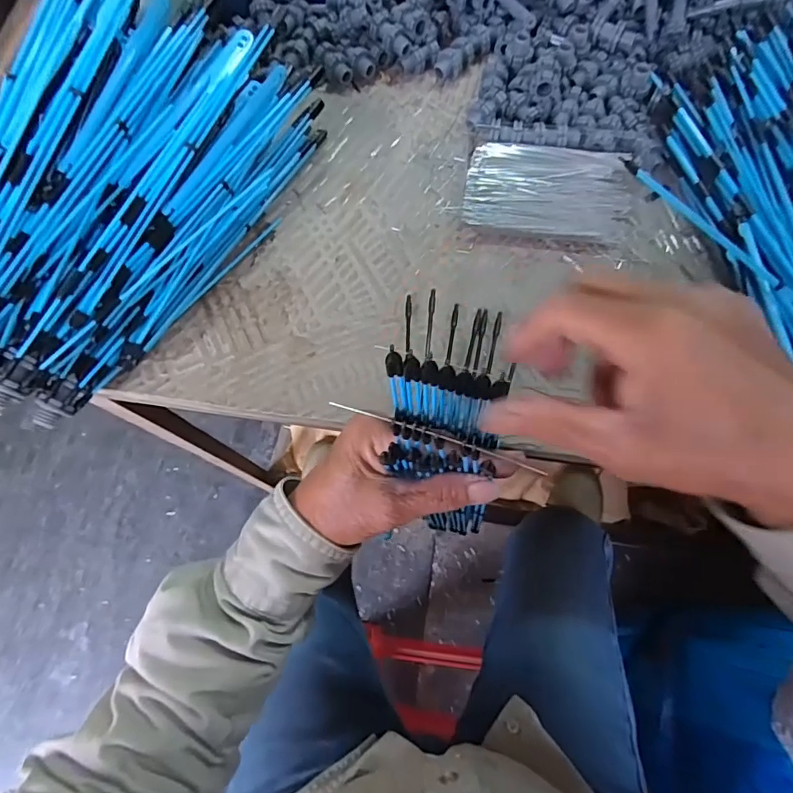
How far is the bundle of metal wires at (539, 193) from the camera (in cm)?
40.6
